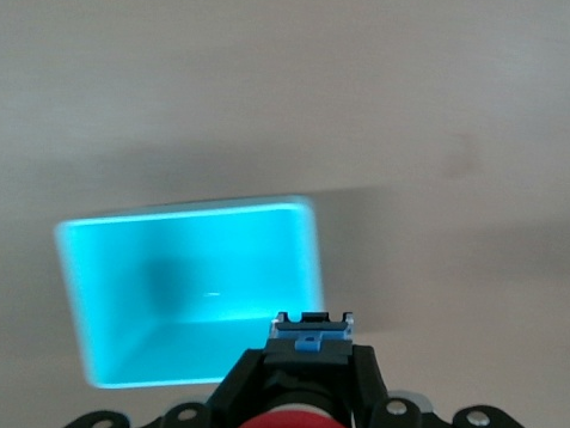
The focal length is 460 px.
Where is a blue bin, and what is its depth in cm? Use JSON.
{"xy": [178, 287], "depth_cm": 35.0}
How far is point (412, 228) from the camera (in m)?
0.332
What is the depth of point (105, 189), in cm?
33.6
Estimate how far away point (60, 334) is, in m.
0.361
